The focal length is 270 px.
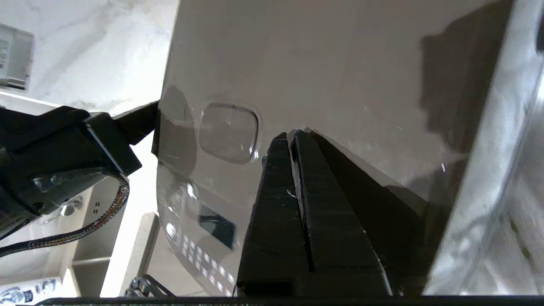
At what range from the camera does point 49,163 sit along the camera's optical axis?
0.218 metres

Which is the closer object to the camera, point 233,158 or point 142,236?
point 233,158

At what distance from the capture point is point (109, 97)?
61.6 cm

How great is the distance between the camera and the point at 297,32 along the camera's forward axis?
161 millimetres

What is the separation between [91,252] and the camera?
3.795ft

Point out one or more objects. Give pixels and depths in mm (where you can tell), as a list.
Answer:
- lid (340, 63)
- oval release button (229, 132): 200 mm

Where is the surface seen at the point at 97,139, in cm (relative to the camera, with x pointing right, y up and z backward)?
(-14.8, 1.3, -23.2)

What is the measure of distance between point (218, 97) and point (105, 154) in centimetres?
11.6

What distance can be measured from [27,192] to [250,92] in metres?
0.189

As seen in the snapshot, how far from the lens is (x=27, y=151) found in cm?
21.0

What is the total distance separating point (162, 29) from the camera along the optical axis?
2.150 ft

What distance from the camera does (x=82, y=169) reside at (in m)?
0.231

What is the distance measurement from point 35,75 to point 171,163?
477mm

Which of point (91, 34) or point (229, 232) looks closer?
point (229, 232)

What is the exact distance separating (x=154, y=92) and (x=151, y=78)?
0.110 feet

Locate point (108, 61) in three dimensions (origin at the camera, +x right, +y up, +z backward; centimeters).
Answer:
(-35.9, 20.3, -59.7)

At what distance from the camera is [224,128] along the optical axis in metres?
0.205

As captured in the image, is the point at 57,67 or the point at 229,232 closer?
the point at 229,232
